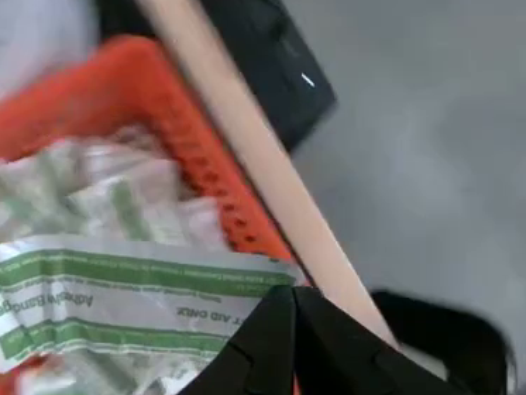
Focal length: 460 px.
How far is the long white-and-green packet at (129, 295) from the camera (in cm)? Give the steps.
True size ≈ 3.8 cm
Edge pixels: (126, 241), (134, 352)
Apparent size = √((134 - 126)² + (352 - 241)²) = 111 px
Distance from the camera = focal length × true size / apparent size = 460 × 3.8 / 111 = 15.7 cm
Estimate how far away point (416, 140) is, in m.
1.108
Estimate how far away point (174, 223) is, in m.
0.168
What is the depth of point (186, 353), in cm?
16.1
